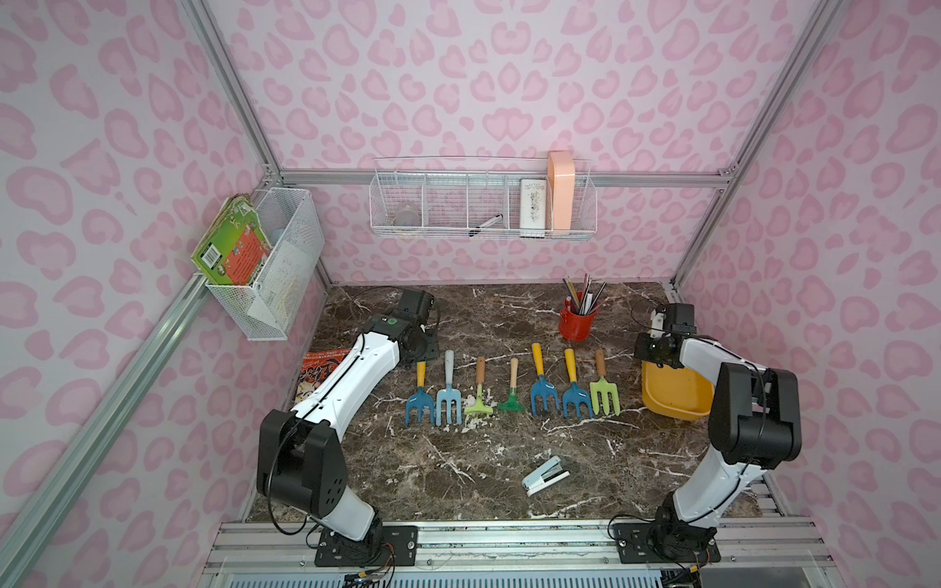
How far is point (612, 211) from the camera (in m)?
1.07
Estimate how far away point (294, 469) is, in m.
0.46
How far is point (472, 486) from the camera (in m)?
0.83
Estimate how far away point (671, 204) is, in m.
1.06
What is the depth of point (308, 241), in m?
0.95
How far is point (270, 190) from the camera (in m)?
0.90
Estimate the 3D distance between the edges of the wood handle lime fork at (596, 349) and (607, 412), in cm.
17.5
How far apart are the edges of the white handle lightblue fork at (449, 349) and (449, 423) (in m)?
0.21
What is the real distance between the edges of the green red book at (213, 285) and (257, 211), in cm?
18.6
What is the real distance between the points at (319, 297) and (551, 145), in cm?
87.9
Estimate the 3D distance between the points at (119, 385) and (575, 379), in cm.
90.8
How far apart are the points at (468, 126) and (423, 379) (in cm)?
65.6
